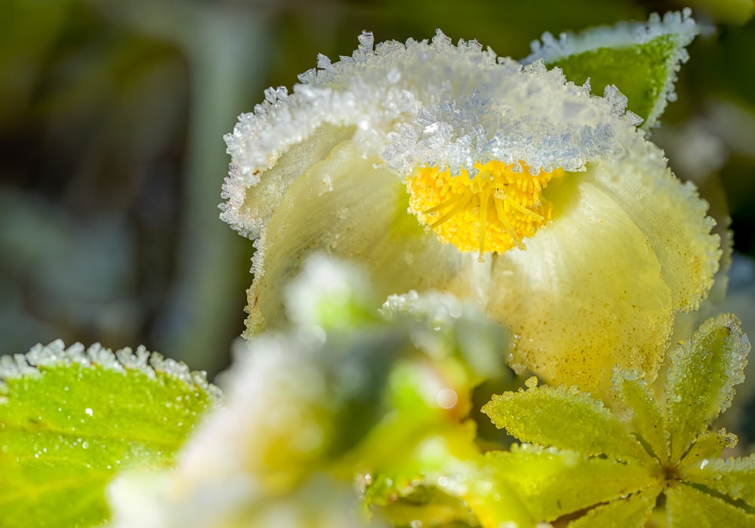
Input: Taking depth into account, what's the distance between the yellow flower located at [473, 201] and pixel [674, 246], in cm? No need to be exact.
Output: 2cm or so.
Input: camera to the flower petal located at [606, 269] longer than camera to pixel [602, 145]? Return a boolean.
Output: true
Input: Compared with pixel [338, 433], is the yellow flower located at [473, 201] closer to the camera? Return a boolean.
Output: false
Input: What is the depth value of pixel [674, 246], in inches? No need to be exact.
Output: 5in.
